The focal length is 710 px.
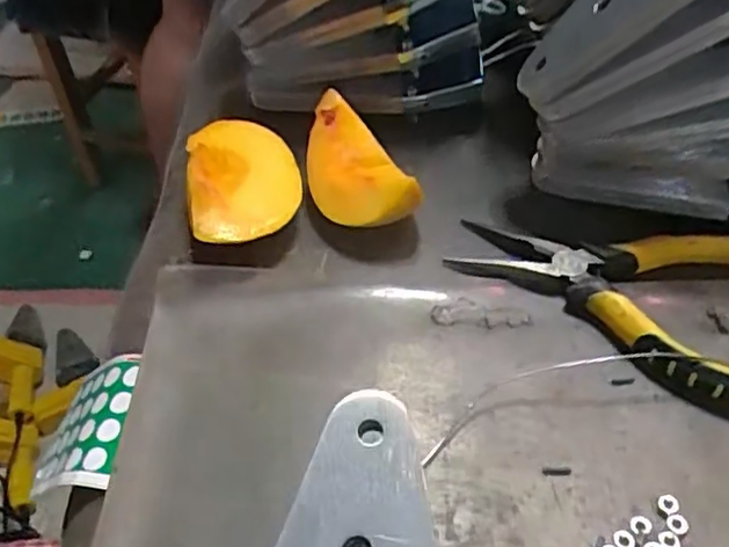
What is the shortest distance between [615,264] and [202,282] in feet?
0.629

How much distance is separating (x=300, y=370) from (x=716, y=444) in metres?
0.169

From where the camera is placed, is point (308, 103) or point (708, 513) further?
point (308, 103)

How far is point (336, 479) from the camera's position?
0.222 metres

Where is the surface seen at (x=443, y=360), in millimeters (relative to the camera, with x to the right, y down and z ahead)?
(34, 38, 307)

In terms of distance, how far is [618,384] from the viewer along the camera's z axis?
0.299 m

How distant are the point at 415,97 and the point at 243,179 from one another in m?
0.112

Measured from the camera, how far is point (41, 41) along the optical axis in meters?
1.216

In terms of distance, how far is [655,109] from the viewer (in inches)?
12.19

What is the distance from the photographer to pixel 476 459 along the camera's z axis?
278 millimetres

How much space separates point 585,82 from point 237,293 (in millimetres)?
182

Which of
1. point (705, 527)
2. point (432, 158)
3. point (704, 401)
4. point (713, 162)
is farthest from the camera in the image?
point (432, 158)

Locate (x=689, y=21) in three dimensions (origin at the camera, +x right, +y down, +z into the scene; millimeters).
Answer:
(128, -100, 282)

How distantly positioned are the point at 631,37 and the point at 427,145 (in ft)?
0.434

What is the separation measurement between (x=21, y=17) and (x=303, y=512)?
1206 mm

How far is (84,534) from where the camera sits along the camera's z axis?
0.913 ft

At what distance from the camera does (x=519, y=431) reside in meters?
0.286

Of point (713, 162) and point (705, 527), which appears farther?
point (713, 162)

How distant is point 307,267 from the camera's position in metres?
0.338

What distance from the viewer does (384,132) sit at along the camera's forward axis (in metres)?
0.398

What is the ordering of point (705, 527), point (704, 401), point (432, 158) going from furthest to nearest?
point (432, 158) > point (704, 401) > point (705, 527)

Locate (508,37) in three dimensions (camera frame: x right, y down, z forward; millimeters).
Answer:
(82, -134, 405)

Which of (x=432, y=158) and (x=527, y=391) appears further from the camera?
(x=432, y=158)
